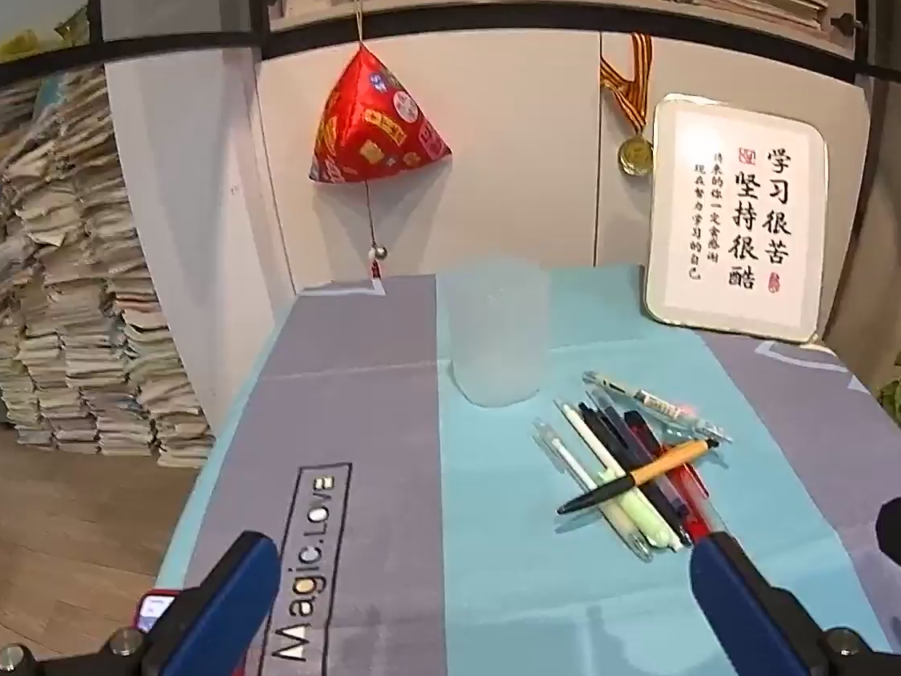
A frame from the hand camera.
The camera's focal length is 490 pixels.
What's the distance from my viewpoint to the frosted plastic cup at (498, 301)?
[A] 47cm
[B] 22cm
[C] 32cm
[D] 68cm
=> [C] 32cm
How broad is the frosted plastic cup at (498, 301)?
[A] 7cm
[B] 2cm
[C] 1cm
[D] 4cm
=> [A] 7cm
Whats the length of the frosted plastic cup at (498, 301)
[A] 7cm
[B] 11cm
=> [B] 11cm
